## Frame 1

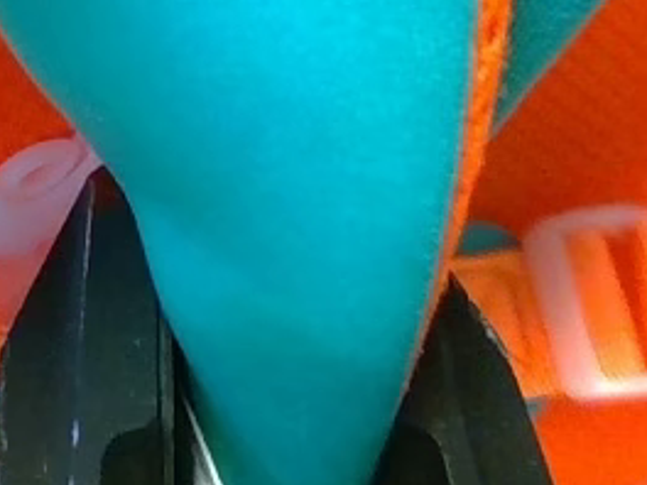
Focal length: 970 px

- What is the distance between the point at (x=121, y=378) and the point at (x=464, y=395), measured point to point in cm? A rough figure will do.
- 3 cm
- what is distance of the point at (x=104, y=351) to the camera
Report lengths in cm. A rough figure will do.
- 9 cm
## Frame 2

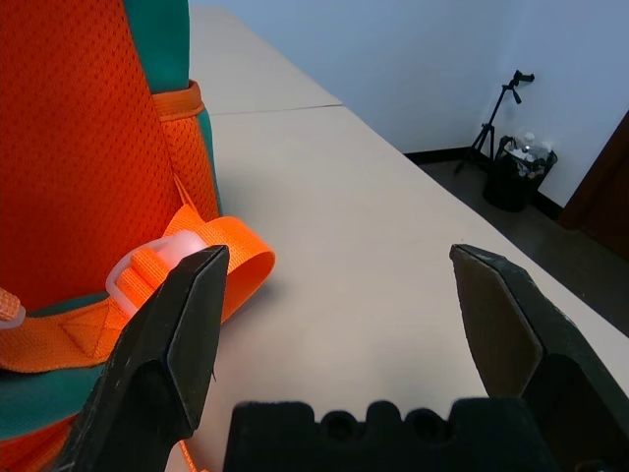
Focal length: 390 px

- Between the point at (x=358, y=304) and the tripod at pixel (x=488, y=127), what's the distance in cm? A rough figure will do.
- 224 cm
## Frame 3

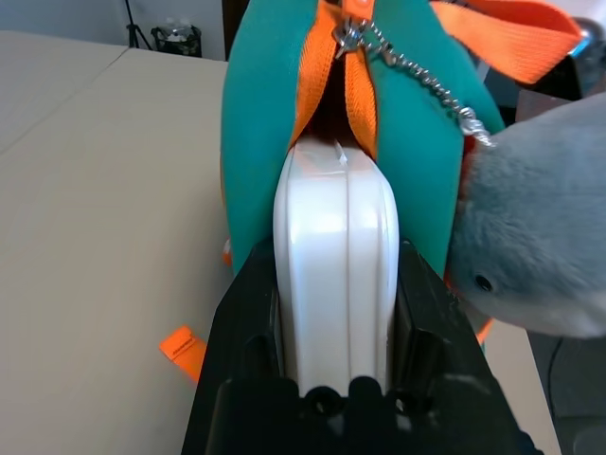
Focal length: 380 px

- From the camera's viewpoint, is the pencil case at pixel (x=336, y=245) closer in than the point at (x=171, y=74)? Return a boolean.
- True
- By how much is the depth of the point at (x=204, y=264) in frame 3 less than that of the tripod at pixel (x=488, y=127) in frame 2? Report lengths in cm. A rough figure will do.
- 180 cm
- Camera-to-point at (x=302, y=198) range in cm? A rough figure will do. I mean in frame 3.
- 9 cm
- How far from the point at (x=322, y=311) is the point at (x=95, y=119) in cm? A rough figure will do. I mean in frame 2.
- 15 cm
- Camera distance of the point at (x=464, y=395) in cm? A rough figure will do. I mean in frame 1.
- 9 cm
